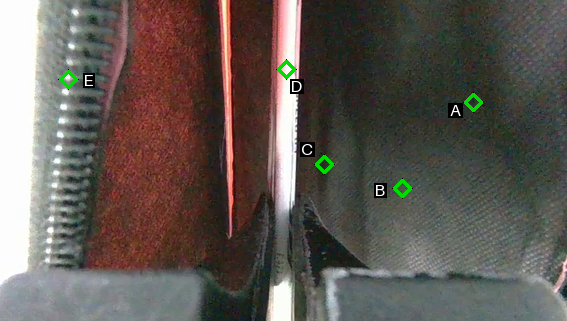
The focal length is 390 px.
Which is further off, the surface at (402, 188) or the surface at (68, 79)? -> The surface at (402, 188)
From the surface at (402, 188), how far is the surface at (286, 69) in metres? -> 0.115 m
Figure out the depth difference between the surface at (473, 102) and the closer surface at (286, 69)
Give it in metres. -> 0.057 m
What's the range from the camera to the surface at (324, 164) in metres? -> 0.222 m
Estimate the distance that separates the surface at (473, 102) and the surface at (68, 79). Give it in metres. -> 0.161 m
